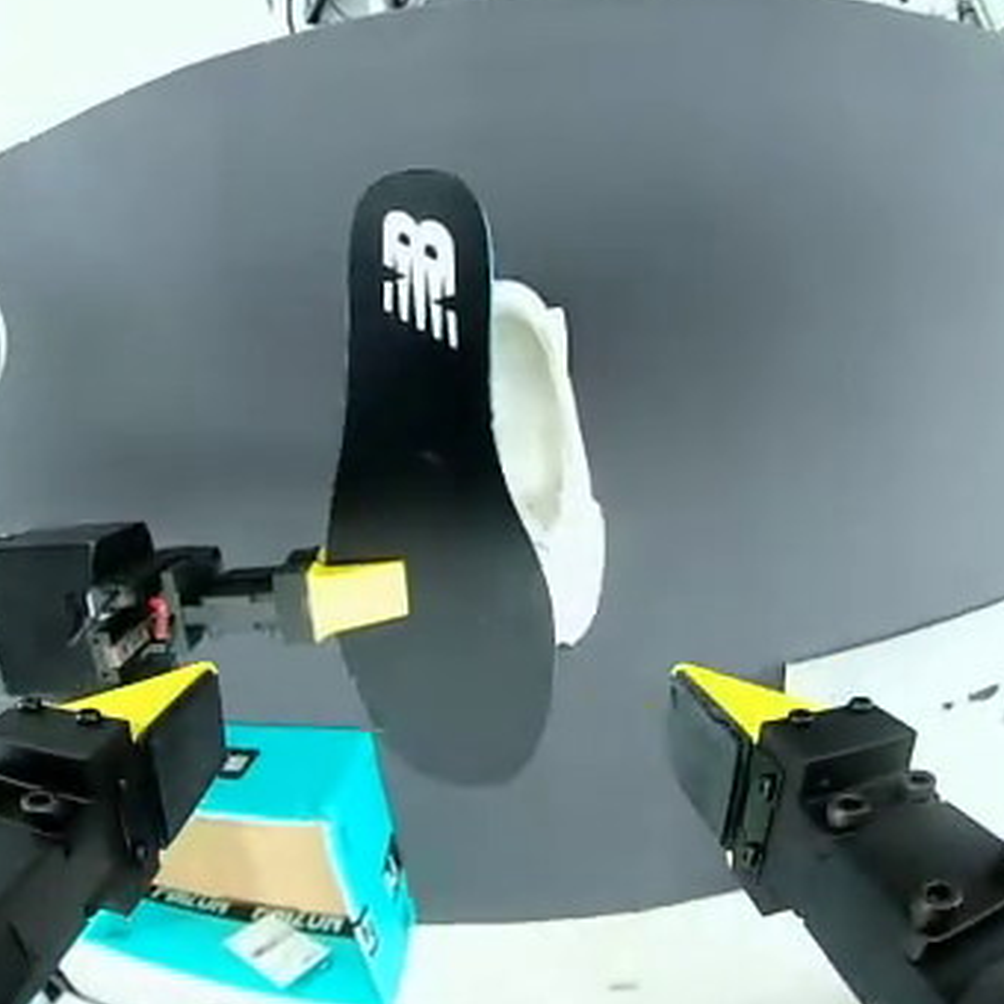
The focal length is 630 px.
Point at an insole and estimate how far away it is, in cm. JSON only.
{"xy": [450, 677], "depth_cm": 24.2}
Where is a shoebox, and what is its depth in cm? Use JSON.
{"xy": [282, 890], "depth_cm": 58.7}
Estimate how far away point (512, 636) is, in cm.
24.0
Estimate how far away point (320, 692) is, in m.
0.563
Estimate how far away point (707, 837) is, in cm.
53.0
